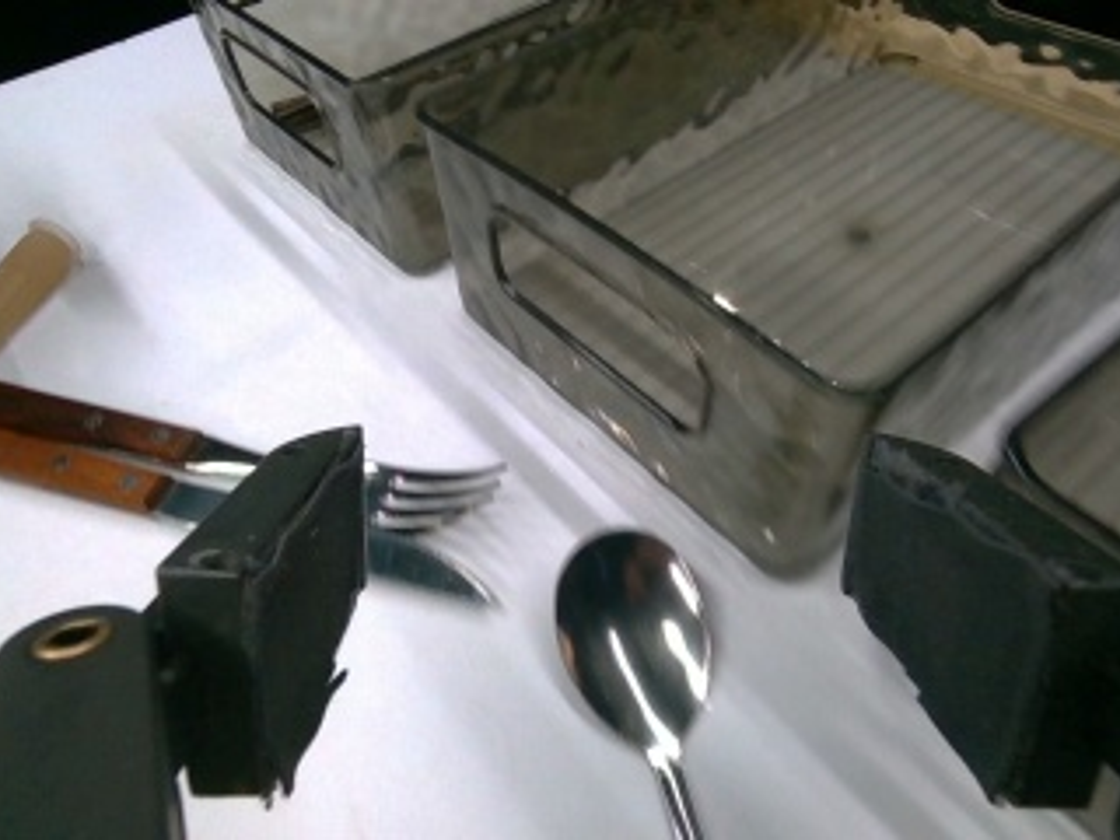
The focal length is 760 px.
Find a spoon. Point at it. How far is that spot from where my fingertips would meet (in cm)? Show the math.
Where the fingertips would meet: at (591, 464), depth: about 11.2 cm
Spoon: at (631, 631), depth: about 17.9 cm
Forward = object depth - fingertip depth = 17.9 - 11.2 = 6.7 cm
Right of the fingertips: about 1.5 cm
Down from the fingertips: about 4.3 cm
Total distance = sqrt(forward^2 + right^2 + down^2) = sqrt(6.7^2 + 1.5^2 + 4.3^2) = 8.1 cm
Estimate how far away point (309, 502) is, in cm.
7.8
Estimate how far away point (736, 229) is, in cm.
28.6
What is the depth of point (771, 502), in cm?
17.9
